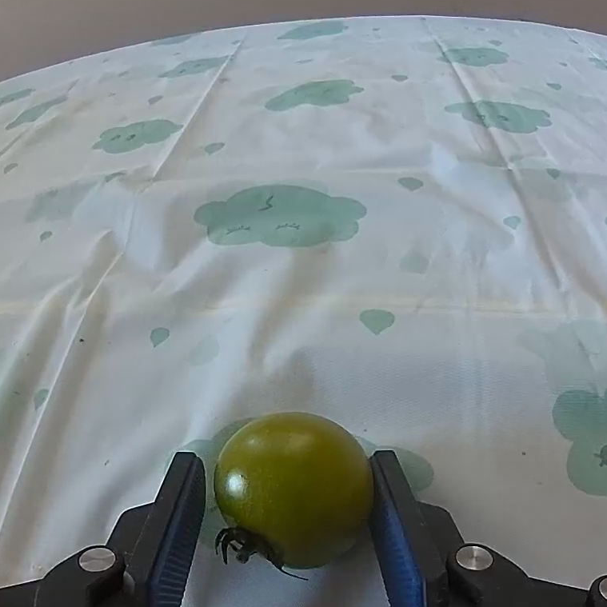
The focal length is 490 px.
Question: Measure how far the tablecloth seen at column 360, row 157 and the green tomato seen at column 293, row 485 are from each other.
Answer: 0.187 m.

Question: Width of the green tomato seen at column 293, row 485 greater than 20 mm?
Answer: Yes.

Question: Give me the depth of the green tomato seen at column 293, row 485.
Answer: 0.098 m.

